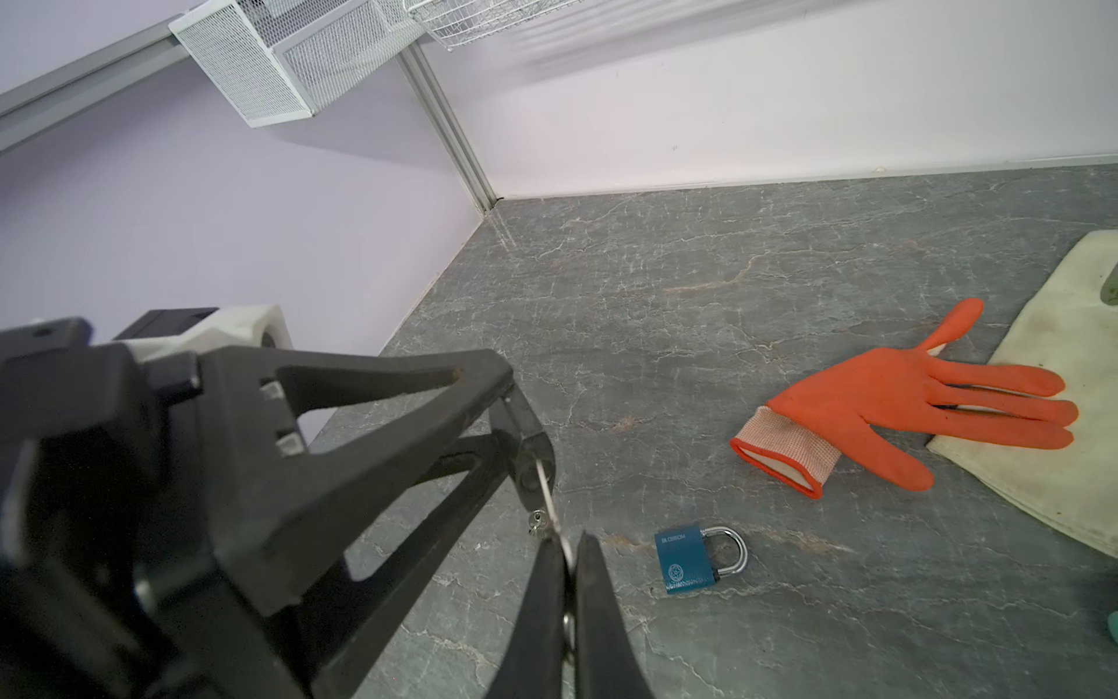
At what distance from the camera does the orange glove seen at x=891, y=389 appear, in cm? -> about 28.6 centimeters
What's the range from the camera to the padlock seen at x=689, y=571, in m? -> about 0.277 meters
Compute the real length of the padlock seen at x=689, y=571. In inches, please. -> about 2.4 inches
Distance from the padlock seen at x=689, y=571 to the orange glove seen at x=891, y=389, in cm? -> about 19.2 centimeters
